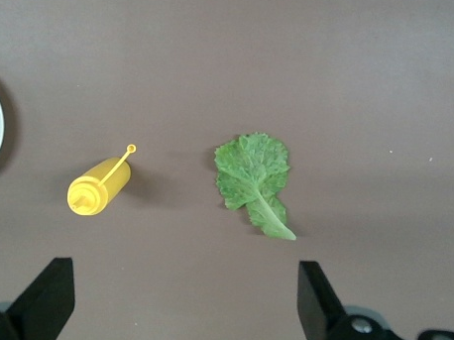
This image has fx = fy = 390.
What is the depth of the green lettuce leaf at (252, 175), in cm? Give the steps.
Actual size: about 13.7 cm
Edge pixels: (249, 135), (257, 226)
Size in the image = sqrt((257 - 249)^2 + (226 - 135)^2) = 91 px
Depth = focal length * actual size / size in the image = 390 * 13.7 / 91 = 58.7 cm
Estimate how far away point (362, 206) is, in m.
0.600
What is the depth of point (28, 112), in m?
0.575
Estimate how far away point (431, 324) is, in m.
0.624
